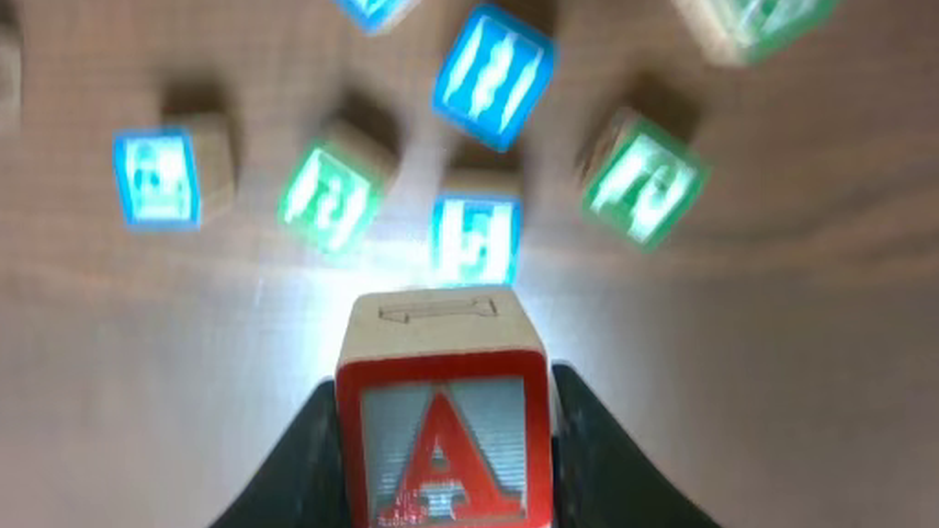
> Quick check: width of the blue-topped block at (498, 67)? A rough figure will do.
31 mm.
